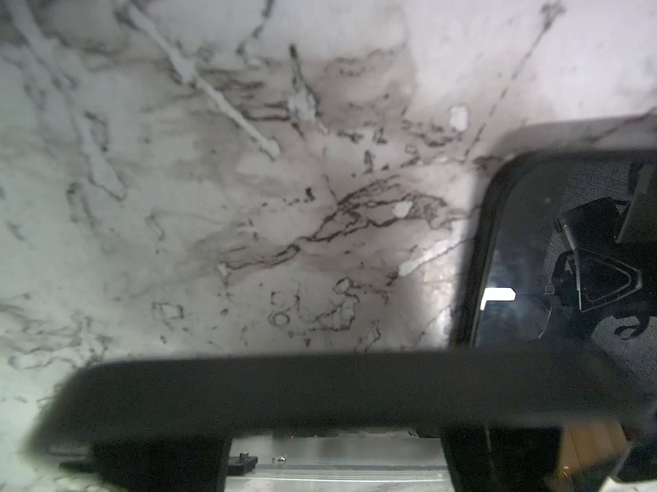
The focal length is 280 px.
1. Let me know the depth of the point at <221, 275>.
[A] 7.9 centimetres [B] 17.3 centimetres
A
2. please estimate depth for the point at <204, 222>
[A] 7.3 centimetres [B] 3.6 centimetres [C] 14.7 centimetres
A
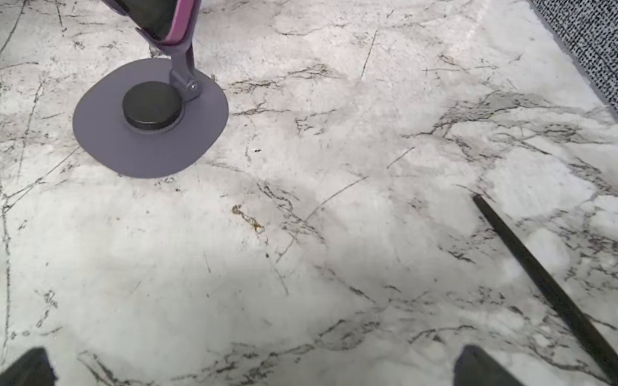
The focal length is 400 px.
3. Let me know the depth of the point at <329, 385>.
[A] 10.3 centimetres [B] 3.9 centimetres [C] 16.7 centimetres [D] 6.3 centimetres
C
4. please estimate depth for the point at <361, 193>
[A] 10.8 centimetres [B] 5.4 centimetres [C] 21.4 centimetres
C
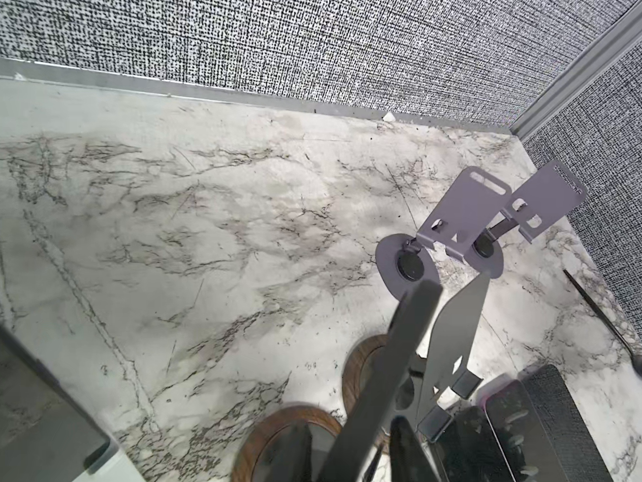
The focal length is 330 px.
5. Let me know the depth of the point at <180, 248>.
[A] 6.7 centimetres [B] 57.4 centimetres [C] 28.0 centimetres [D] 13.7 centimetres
C
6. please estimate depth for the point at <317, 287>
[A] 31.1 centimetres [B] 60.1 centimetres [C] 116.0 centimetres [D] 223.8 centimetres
A
